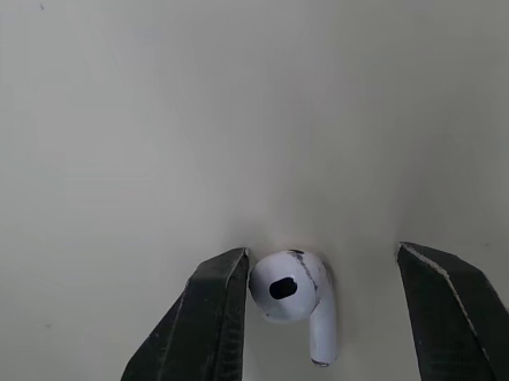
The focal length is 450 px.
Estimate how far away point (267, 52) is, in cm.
8.8
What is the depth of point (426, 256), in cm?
8.4
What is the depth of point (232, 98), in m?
0.09
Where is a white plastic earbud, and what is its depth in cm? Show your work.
Position in the image: (290, 286)
Opposite edges: (266, 319), (334, 299)
Size in the image = sqrt((334 - 266)**2 + (319 - 299)**2) = 71 px
Real size ~ 1.7 cm
Depth = focal length * real size / size in the image = 450 * 1.7 / 71 = 10.8 cm
